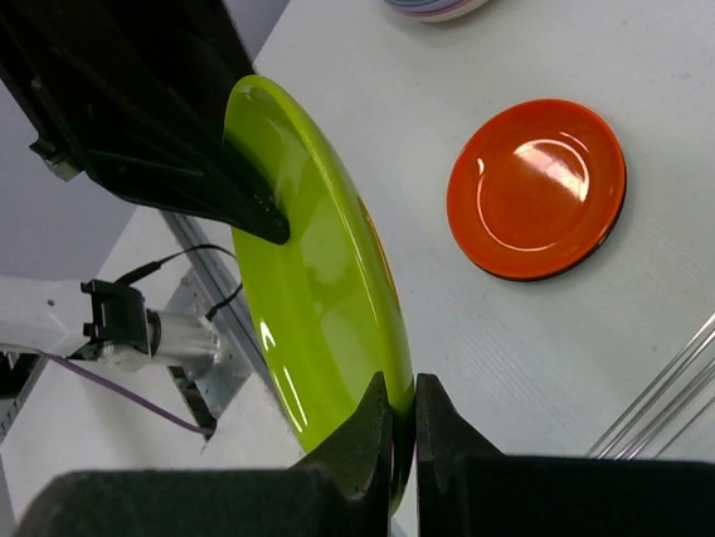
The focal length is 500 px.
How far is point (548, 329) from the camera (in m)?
0.40
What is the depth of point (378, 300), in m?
0.11
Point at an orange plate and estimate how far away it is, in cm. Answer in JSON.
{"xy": [538, 179], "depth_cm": 41.9}
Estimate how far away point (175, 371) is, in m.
0.67
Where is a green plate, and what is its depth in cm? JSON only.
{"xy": [320, 290], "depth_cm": 20.0}
